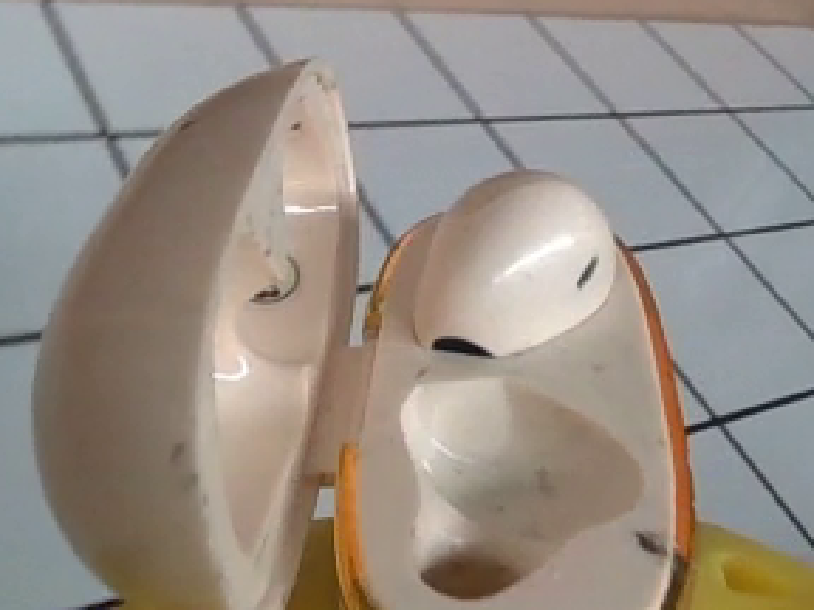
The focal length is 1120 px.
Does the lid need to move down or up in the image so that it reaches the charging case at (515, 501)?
Down
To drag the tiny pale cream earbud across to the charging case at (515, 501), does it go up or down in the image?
Down
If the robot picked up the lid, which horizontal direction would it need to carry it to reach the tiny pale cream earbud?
Right
